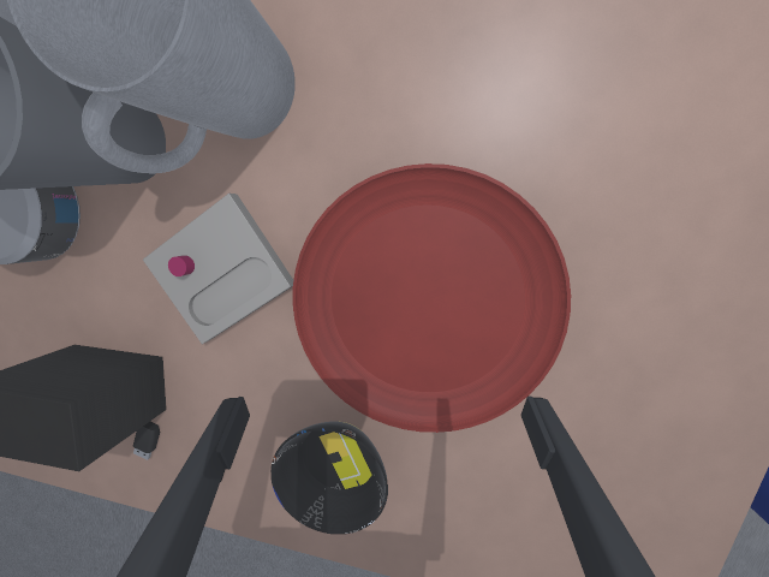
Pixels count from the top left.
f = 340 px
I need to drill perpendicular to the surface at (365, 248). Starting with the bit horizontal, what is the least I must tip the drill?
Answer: 90°
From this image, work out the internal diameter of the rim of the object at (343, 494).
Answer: 8 cm
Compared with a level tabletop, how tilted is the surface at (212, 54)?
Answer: 88°
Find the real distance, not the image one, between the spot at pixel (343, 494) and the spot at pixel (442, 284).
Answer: 18 cm
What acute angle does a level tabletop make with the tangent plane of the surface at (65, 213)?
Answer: 90°
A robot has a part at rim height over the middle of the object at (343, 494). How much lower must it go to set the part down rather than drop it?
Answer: 3 cm
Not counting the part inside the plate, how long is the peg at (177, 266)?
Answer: 1 cm
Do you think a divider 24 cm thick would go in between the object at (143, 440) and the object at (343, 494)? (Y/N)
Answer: N
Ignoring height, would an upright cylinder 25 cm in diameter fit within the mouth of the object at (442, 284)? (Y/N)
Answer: N
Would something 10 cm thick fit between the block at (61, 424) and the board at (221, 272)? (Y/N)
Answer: N
